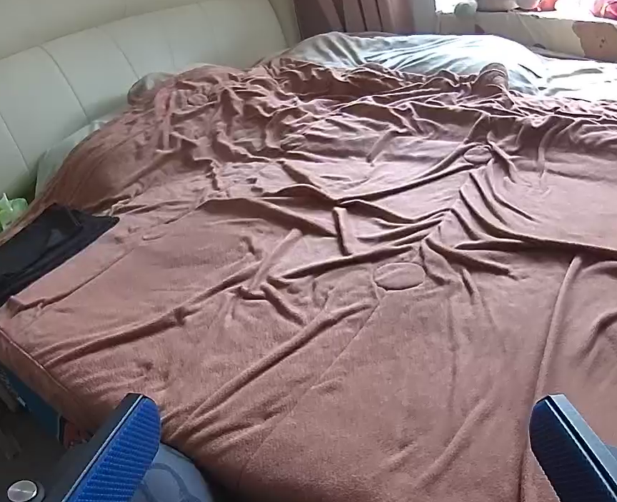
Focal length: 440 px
1. Depth comparison between the spot at pixel (198, 488) and the spot at pixel (445, 269): which is farther?
[A] the spot at pixel (198, 488) [B] the spot at pixel (445, 269)
[B]
2. Figure out the depth difference between the spot at pixel (0, 273) and the closer spot at pixel (391, 367)
[A] 25.8 centimeters [B] 14.5 centimeters
[A]
3. How much distance separates the camera from the spot at pixel (320, 43)?
[A] 20.9 centimeters [B] 72.9 centimeters [C] 136.1 centimeters [D] 39.1 centimeters
[C]
4. Which is the more distant of the spot at pixel (153, 361) and the spot at pixel (77, 467)?
[A] the spot at pixel (77, 467) [B] the spot at pixel (153, 361)
[B]
